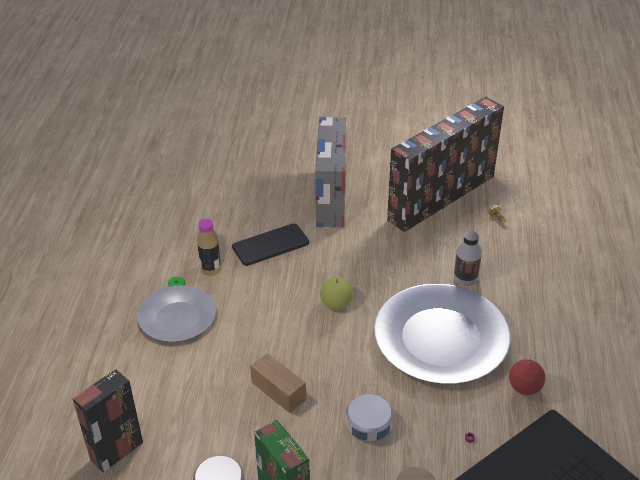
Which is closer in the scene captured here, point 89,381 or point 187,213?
point 89,381

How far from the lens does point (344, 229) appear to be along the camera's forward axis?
207.4cm

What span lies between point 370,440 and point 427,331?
0.957 feet

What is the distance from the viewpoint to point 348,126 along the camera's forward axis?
2379mm

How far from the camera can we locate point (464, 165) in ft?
6.869

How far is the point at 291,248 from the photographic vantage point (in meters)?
2.016

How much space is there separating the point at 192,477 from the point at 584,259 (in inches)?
37.92

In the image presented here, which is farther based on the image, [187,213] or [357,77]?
[357,77]

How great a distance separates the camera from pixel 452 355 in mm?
1786

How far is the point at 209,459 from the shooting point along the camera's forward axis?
61.92 inches

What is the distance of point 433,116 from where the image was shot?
241.0 cm

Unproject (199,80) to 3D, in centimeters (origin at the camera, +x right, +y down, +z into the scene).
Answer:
(-33.4, -44.2, 255.1)

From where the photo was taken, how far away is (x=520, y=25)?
277.2 centimetres

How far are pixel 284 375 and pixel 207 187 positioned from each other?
656 millimetres

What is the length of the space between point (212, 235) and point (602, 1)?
1652mm

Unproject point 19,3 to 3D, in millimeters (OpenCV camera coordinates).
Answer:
(-946, -745, 2900)

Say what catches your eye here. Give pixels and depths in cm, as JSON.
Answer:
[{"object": "bottle", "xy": [468, 260], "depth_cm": 188.7}]

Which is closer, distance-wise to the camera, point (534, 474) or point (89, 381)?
point (534, 474)
